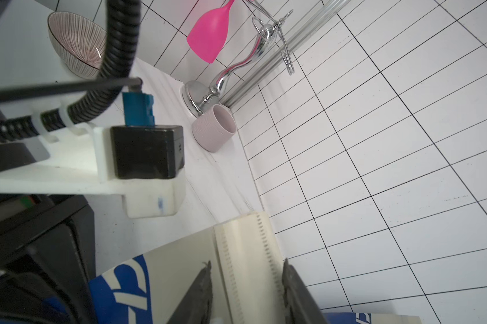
The striped bowl appears at a camera distance of 36.1 centimetres.
The real-world width of the pink mug is close to 12.5 centimetres.
